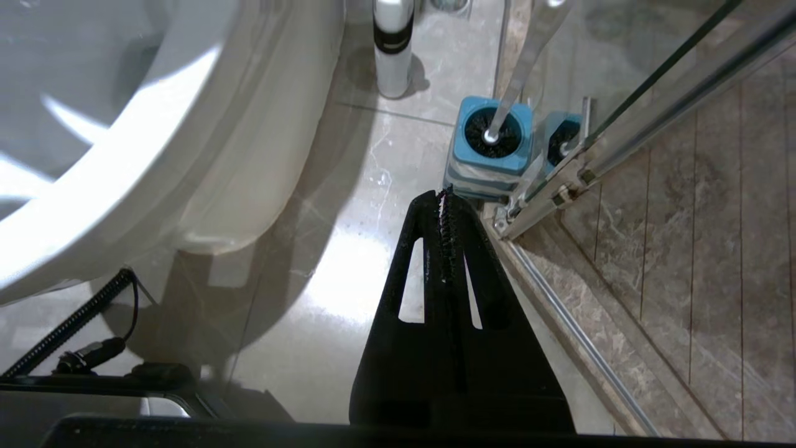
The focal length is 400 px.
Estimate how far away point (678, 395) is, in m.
0.533
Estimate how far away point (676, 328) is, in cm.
56.4
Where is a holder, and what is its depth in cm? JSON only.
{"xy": [492, 140], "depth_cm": 50.4}
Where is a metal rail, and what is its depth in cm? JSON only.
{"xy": [624, 129], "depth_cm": 28.2}
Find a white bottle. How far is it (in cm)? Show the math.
Location: (393, 50)
Opposite edges: (374, 49), (410, 49)
Apparent size = 410 - 374 = 36 px
Physical size ≈ 5.1 cm
Depth = focal length * physical size / apparent size = 400 * 5.1 / 36 = 56.7 cm
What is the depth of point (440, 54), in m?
0.707
